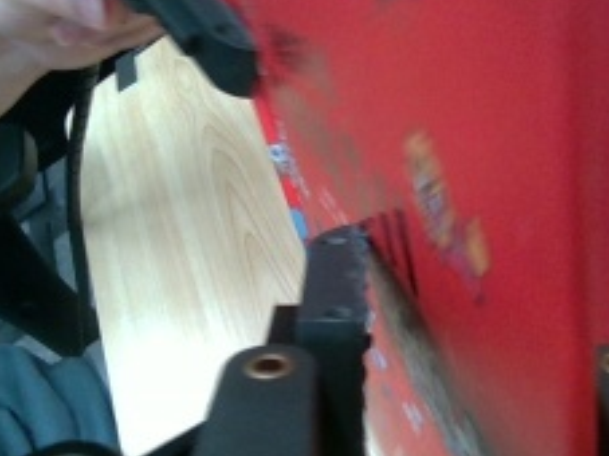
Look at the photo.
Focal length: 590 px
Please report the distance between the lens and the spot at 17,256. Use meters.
0.55 m

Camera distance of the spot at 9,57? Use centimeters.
32 cm

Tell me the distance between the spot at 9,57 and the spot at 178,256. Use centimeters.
16 cm

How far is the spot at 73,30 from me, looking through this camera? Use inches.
10 in

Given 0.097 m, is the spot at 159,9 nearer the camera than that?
nope

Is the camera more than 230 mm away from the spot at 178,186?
yep

